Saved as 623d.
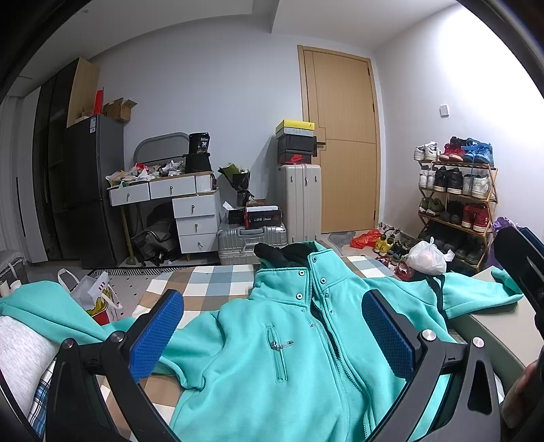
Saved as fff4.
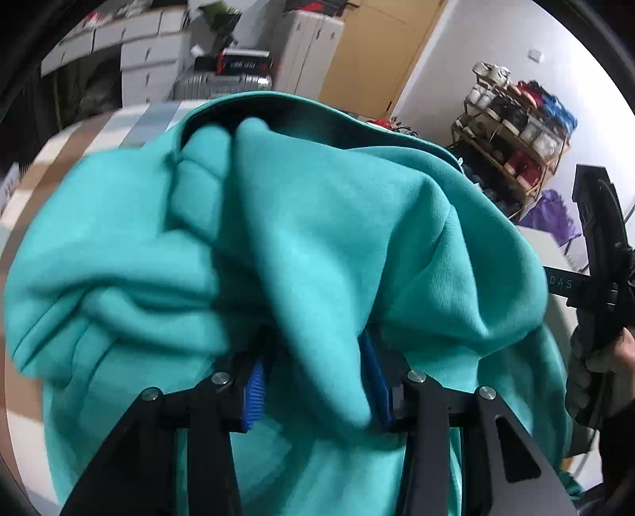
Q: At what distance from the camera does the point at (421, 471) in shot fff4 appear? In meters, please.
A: 0.04 m
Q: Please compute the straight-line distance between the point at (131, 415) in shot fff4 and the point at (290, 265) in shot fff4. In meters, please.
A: 0.07 m
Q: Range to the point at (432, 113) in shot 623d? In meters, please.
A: 1.12 m
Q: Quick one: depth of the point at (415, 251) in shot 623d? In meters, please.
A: 1.09 m
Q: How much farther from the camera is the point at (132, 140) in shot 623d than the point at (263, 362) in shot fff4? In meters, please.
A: 1.43 m
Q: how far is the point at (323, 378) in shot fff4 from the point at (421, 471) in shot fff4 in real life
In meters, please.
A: 0.04 m
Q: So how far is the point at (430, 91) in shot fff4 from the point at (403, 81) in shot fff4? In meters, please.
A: 0.28 m
